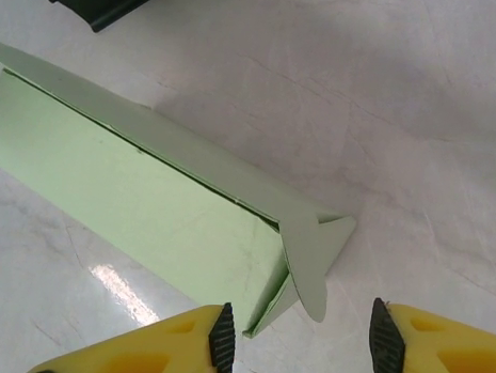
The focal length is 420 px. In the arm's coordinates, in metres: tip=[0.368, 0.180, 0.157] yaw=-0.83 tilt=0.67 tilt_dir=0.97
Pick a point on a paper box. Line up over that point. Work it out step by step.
Paper box: at (226, 232)
Where the gripper would land: (348, 282)
Error right in the picture ≈ -0.034 m
Error up in the picture ≈ 0.024 m
Picture right, in the arm's axes = (cos(yaw), sin(yaw)) = (cos(-0.83), sin(-0.83)) = (0.675, -0.738)
Picture up, in the arm's axes = (-sin(yaw), cos(yaw)) = (0.738, 0.675)
Move = error right * picture right + error up * picture up = -0.034 * (0.675, -0.738) + 0.024 * (0.738, 0.675) = (-0.005, 0.041) m
Target = tip + move = (0.368, 0.180) + (-0.005, 0.041) = (0.363, 0.221) m
Distance to move = sqrt((-0.005)^2 + 0.041^2) = 0.041 m
Already lined up (within 0.02 m)? 0.041 >= 0.02, so no
